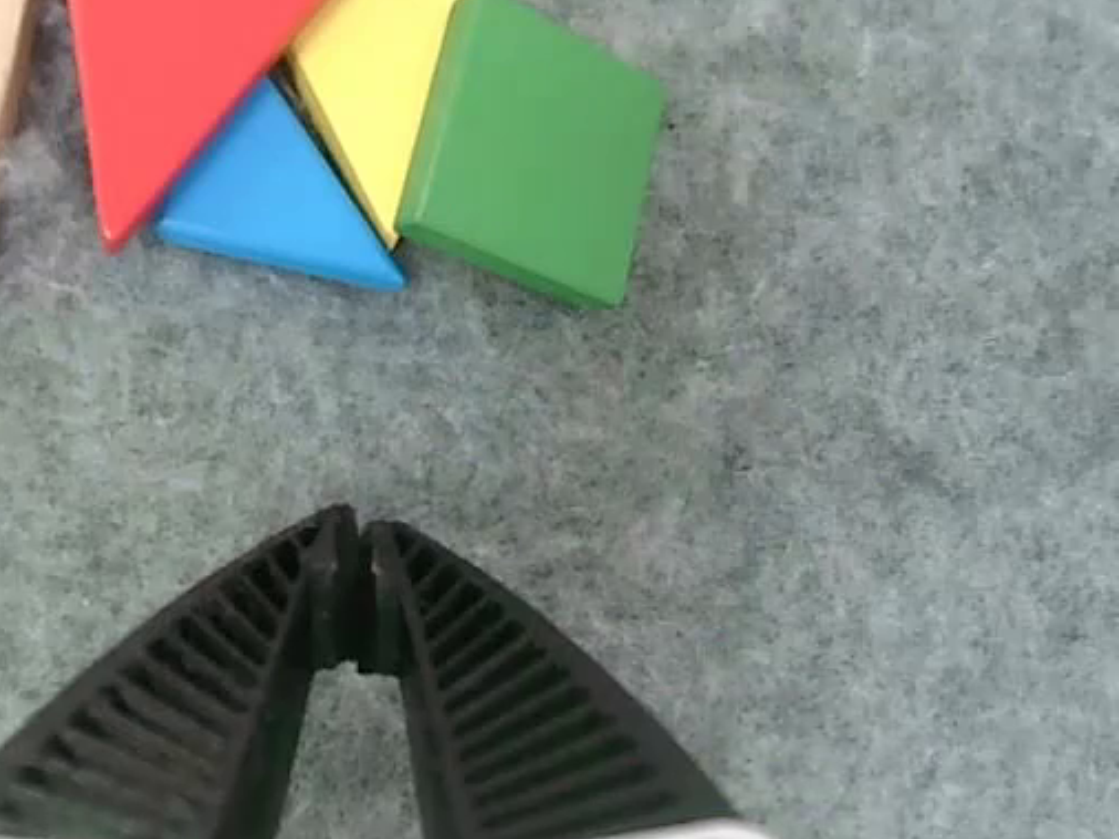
Please work out how wide the green square is.
1) 17 mm
2) 34 mm
3) 8 mm
Answer: 2)
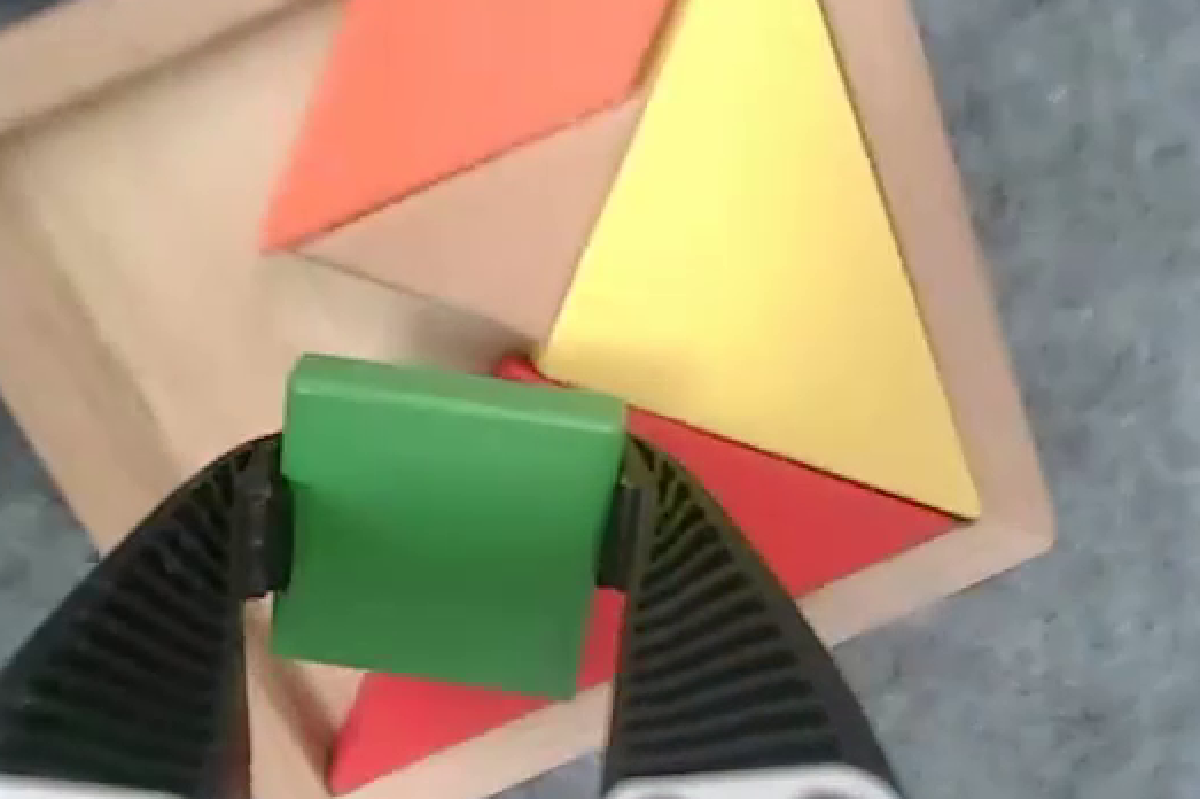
Please work out how wide the green square block is.
1) 36 mm
2) 72 mm
Answer: 1)
